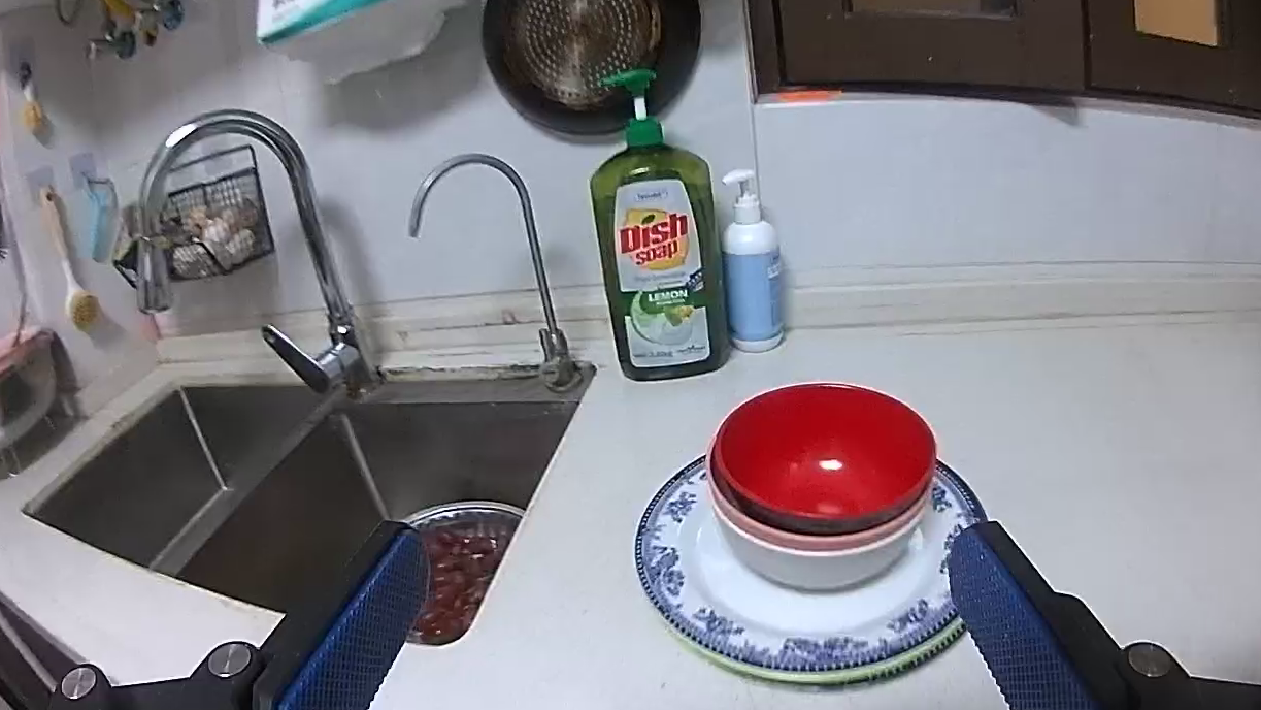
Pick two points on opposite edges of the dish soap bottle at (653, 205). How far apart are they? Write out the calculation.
Actual size ≈ 28.0 cm
Edge pixels: (634, 69), (678, 377)
Size in pixels = √((678 - 634)² + (377 - 69)²) = 311 px
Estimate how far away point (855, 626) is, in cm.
29.3
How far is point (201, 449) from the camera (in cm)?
77.8
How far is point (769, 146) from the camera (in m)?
0.602
